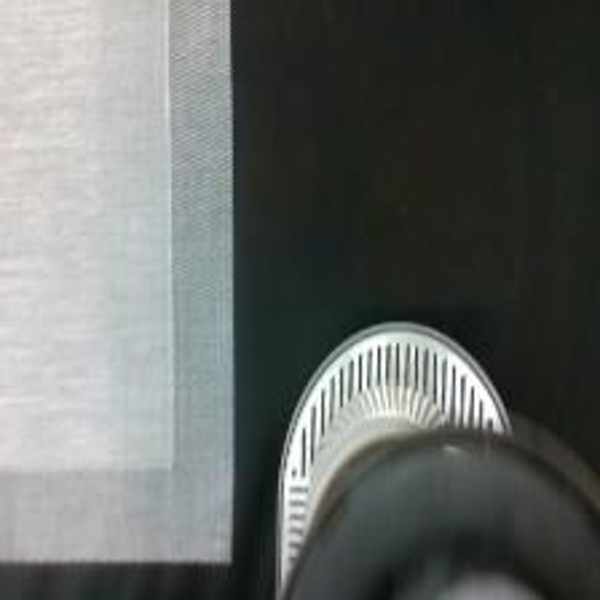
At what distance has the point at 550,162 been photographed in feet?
1.378

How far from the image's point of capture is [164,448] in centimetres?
44.3

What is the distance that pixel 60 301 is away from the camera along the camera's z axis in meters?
0.448

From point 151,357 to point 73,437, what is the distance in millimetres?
64

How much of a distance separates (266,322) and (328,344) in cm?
4.2

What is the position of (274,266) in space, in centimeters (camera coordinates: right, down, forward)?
(-2.3, -1.5, 43.5)

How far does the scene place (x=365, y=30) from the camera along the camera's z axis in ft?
1.406

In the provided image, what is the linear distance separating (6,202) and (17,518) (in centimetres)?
14.3

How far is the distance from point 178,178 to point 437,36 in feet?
0.593

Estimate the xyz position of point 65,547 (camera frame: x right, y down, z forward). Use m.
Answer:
(-0.165, 0.111, 0.449)

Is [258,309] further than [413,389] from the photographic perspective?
Yes

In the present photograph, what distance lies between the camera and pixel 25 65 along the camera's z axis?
448 mm

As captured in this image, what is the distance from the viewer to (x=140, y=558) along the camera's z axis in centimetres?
44.4

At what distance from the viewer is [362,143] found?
0.430 metres

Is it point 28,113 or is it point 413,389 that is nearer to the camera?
point 413,389

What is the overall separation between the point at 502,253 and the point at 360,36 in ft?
0.429

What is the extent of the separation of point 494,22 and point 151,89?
225mm

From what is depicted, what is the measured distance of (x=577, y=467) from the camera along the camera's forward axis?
0.420 metres

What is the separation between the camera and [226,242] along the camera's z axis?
17.24 inches

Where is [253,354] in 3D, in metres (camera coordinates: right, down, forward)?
(-0.038, 0.024, 0.436)

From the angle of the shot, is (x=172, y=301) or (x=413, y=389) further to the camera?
(x=172, y=301)
